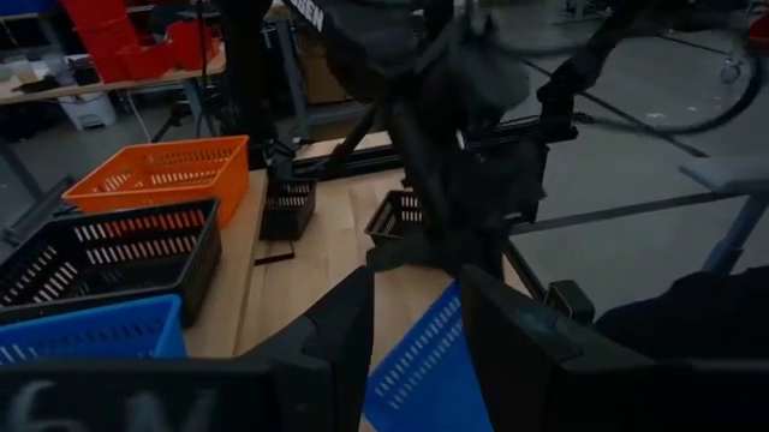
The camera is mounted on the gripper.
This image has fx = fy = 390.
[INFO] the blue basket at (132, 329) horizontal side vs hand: left
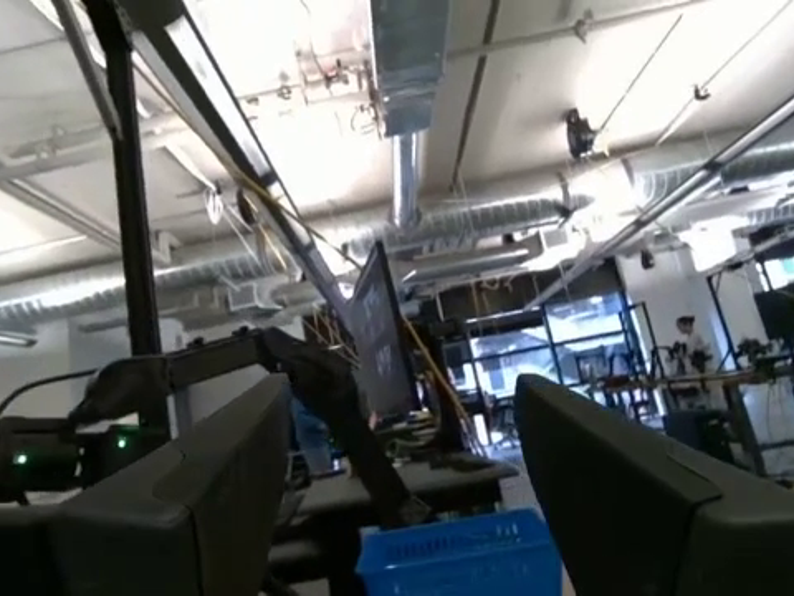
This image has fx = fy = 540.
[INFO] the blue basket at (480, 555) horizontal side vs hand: right
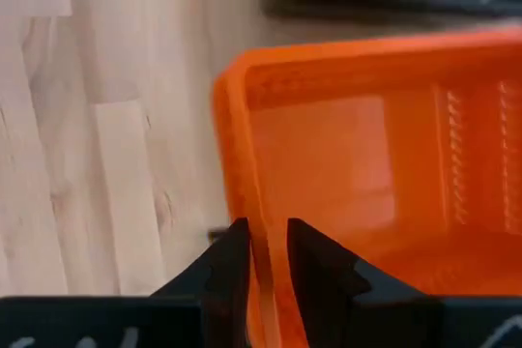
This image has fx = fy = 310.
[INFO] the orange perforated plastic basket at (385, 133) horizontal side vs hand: right
